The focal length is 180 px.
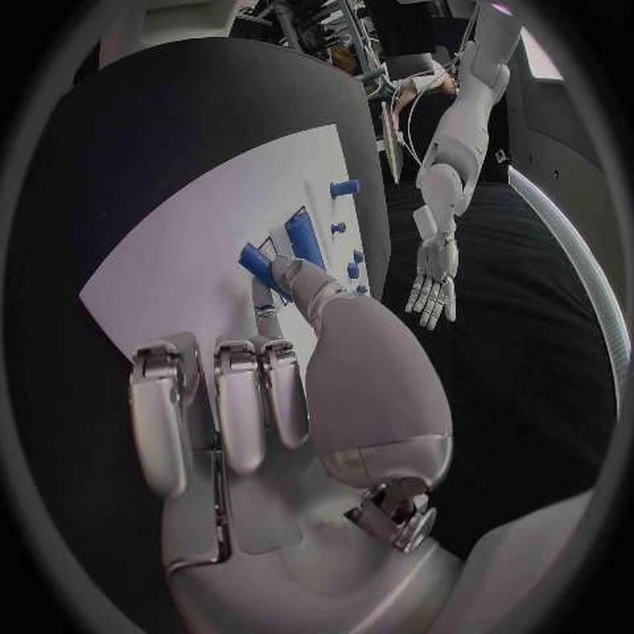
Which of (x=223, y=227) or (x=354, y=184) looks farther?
(x=354, y=184)

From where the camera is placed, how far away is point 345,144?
0.988 ft

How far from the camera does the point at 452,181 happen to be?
22.5 cm

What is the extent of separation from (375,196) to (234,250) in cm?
50.6

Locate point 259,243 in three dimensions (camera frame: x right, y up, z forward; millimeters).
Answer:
(-51, 56, 163)

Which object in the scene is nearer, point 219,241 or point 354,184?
point 219,241

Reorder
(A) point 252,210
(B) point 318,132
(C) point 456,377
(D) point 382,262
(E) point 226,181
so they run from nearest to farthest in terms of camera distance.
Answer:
(E) point 226,181, (A) point 252,210, (B) point 318,132, (D) point 382,262, (C) point 456,377

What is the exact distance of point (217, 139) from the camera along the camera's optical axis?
0.11m

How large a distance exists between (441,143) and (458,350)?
814mm

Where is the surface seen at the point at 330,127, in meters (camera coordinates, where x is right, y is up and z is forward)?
(0.033, 0.273, 0.252)

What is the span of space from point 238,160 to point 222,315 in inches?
4.54

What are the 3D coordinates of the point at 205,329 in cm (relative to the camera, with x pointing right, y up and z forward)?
(-8.5, -0.8, 12.6)

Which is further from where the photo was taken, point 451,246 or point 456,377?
point 456,377

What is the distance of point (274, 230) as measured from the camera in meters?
0.18

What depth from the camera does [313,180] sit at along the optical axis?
0.22m

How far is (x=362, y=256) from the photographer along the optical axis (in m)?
0.33

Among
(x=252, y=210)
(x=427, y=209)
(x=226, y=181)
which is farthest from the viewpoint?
(x=427, y=209)

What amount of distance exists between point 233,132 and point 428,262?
386 millimetres

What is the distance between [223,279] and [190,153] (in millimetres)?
90

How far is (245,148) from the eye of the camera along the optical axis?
0.447ft

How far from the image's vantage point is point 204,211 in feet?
0.38

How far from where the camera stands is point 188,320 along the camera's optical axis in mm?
114

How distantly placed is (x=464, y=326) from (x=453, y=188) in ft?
2.71
